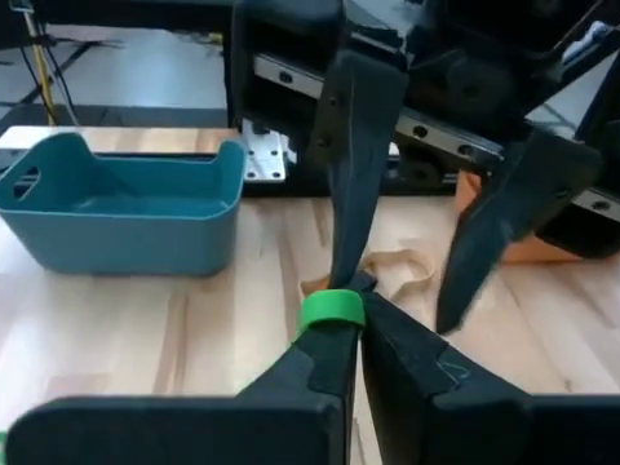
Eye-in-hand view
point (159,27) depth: 73.3 cm
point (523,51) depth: 15.0 cm
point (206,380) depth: 31.4 cm
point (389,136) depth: 14.8 cm
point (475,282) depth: 13.4 cm
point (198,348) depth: 33.6 cm
